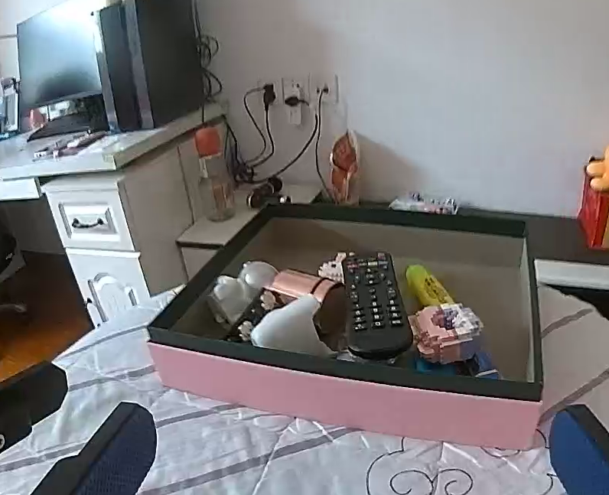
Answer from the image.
20 inches: is pixel (11,155) farther than that from the camera? Answer: Yes.
Compute the depth of pixel (409,74) in camera coordinates. Roughly is fine. Answer: 49 inches.
What's the straight distance from pixel (118,447) over to pixel (11,155)? Roughly is fine. Answer: 64 inches.
Next: pixel (474,272) or pixel (151,114), which is closer to the camera? Answer: Pixel (474,272).
Check which of pixel (118,447) and pixel (340,239) is farther from the camera. Answer: Pixel (340,239).
How far is it from pixel (474,272) over to pixel (435,435)? Roughly is fine. Answer: 9 inches.
How far from the camera would you say pixel (435,435) is? Roughly is fine. Answer: 11 inches.
